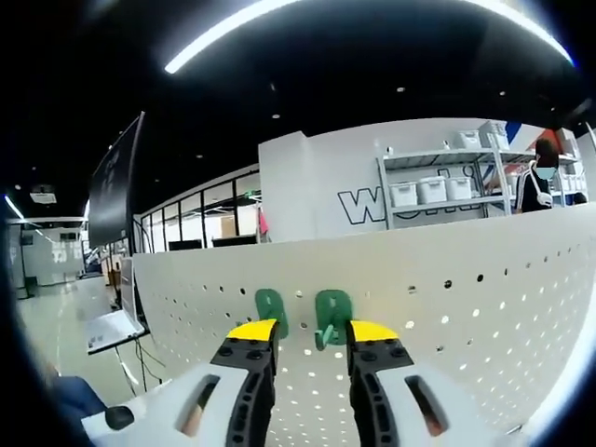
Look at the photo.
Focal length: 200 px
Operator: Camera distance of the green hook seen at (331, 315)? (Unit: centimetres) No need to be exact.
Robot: 13 cm
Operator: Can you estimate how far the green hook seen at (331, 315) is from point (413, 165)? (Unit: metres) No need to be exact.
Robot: 2.49 m
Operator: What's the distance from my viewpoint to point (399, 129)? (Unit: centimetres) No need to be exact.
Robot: 228 cm
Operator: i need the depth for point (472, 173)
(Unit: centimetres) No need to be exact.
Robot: 194 cm
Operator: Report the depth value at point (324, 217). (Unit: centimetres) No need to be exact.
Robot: 266 cm
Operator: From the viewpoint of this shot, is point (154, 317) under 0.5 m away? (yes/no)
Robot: yes
